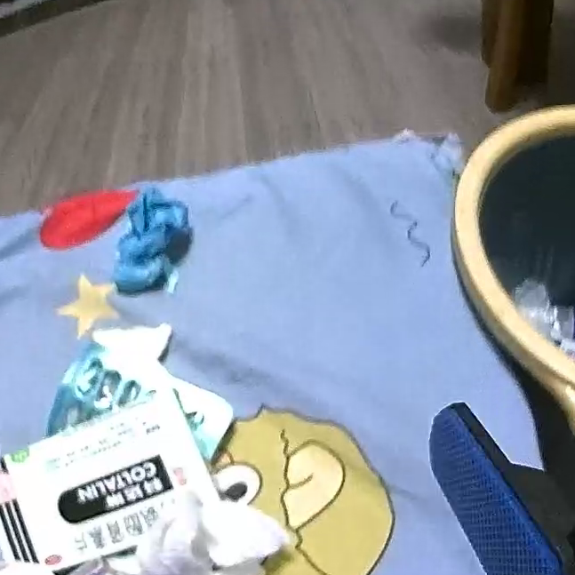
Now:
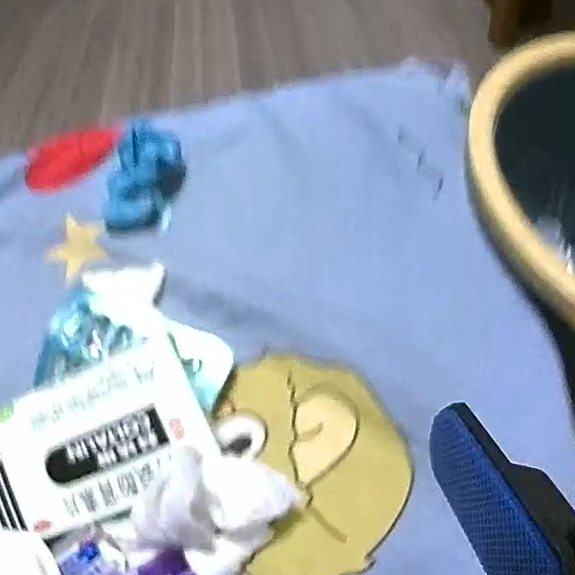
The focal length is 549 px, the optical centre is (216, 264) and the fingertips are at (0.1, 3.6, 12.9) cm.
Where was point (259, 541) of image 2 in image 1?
out of view
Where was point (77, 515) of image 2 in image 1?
[86, 551]
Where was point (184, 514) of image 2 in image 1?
[185, 551]
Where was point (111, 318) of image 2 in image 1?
[121, 373]
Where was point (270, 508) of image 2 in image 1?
[263, 549]
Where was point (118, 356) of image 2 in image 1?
[127, 410]
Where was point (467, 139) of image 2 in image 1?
[454, 208]
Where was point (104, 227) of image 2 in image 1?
[114, 288]
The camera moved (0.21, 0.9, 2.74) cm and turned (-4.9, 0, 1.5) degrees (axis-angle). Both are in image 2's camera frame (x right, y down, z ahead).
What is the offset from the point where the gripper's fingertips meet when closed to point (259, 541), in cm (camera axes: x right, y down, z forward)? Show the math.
Match in image 1: out of view, so can't triangulate
Depth by eye ≈ 21.3 cm
Right of the camera ≈ 1.8 cm
Down from the camera ≈ 11.9 cm
Offset = (right, down, depth) − fingertips = (1.8, 11.9, 21.3) − (0.1, 3.6, 12.9) = (1.7, 8.3, 8.4) cm
Between the fingers? no
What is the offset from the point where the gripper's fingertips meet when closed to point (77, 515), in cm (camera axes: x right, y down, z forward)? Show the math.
Match in image 1: (86, 551)
Lens distortion: too large to triangulate
Depth by eye ≈ 23.6 cm
Right of the camera ≈ -6.6 cm
Down from the camera ≈ 12.0 cm
Offset = (right, down, depth) − fingertips = (-6.6, 12.0, 23.6) − (0.1, 3.6, 12.9) = (-6.7, 8.4, 10.7) cm
Between the fingers? no
